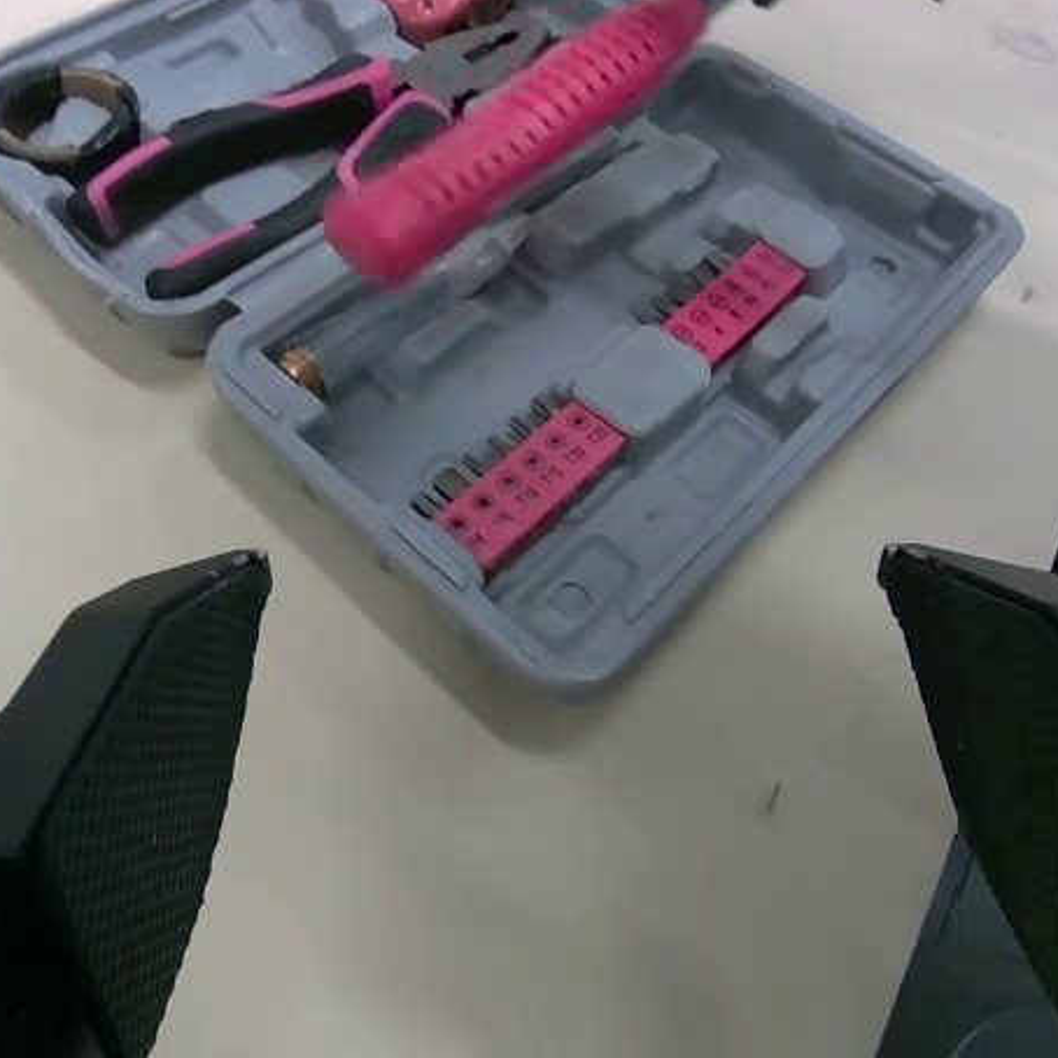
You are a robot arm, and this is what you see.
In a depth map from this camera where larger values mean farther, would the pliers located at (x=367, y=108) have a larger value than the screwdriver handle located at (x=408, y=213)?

Yes.

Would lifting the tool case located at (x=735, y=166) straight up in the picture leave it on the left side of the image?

No.

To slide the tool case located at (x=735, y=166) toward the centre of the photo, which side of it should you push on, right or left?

Right.

